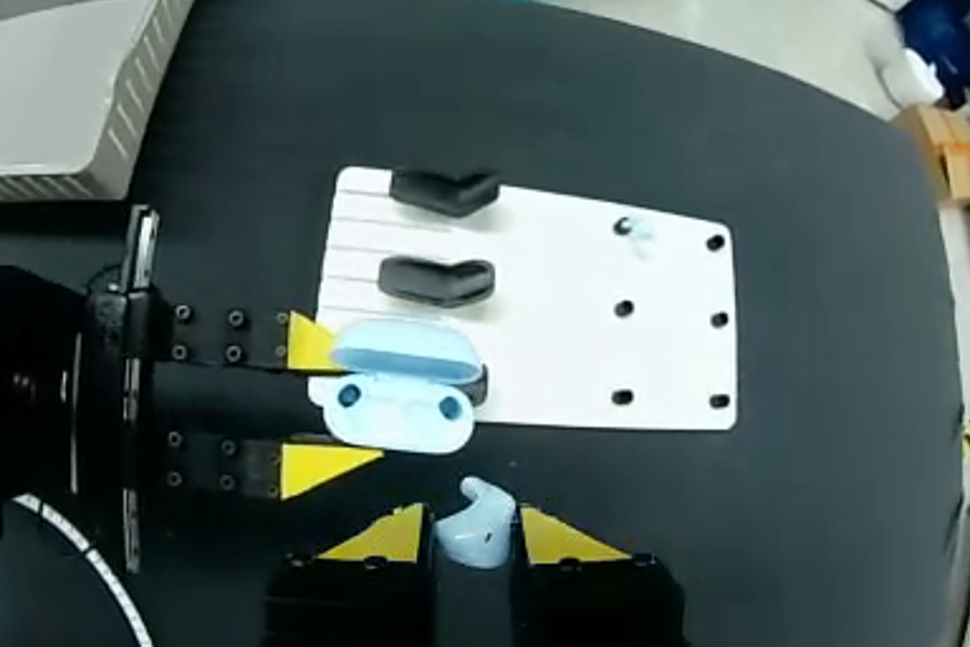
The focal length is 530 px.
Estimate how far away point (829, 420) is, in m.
0.381
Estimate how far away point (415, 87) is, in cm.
37.9
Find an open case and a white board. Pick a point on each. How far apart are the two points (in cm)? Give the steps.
Open case: at (402, 385), depth: about 17.3 cm
White board: at (668, 319), depth: about 36.3 cm
Difference across the image: about 16.2 cm
Depth difference = 36.3 - 17.3 = 19.0 cm
Total distance = sqrt(difference across the image^2 + depth difference^2) = sqrt(16.2^2 + 19.0^2) = 25.0 cm
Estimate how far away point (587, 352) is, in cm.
34.7
